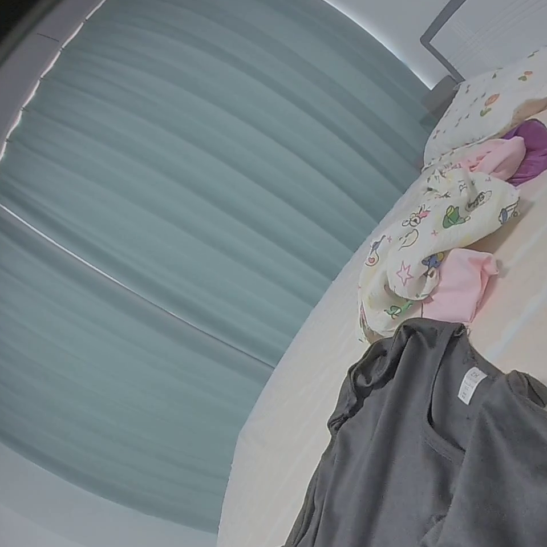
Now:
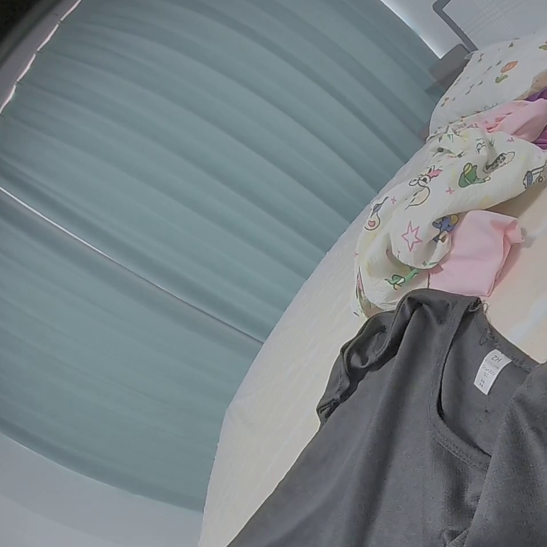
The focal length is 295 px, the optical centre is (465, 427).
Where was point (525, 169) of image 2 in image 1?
[500, 207]
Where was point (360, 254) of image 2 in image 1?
[362, 287]
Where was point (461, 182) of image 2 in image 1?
[445, 223]
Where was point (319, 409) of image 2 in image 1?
[330, 424]
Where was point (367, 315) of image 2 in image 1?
[370, 341]
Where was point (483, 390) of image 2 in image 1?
[465, 401]
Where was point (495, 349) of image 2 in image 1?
[474, 367]
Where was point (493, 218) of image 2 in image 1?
[470, 255]
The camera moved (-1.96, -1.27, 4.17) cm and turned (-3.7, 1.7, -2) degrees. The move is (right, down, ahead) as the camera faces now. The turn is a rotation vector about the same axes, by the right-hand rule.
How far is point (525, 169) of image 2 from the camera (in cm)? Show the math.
Same point in image 1: (500, 207)
Lens distortion: too large to triangulate
Depth by eye ≈ 24.4 cm
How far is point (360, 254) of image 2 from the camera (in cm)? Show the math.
Same point in image 1: (362, 287)
Lens distortion: too large to triangulate
Depth by eye ≈ 35.1 cm
